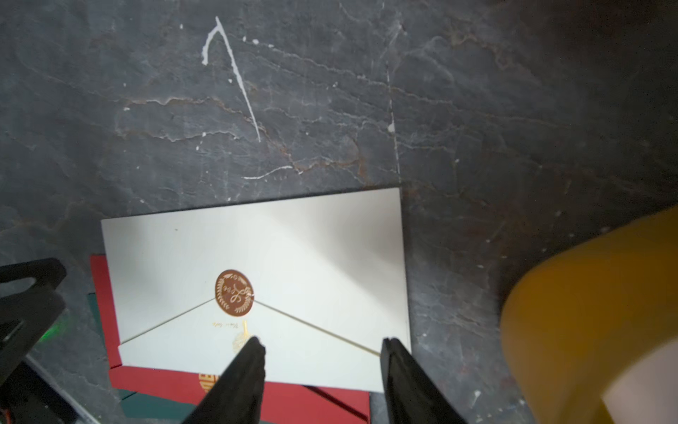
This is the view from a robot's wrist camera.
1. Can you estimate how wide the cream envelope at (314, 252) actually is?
Probably around 11.4 cm.
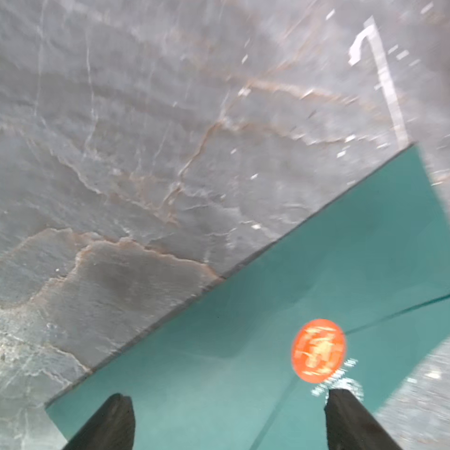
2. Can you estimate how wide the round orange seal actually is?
Probably around 3.2 cm.
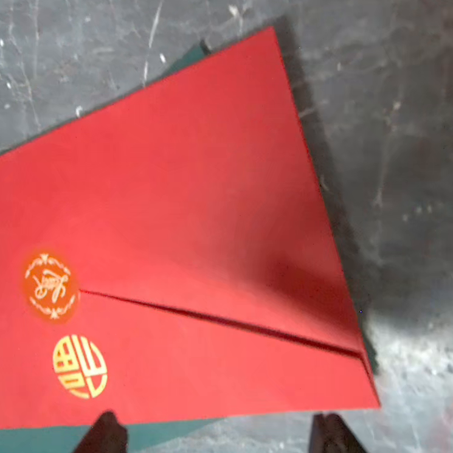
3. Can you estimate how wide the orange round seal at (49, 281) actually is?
Probably around 2.6 cm.
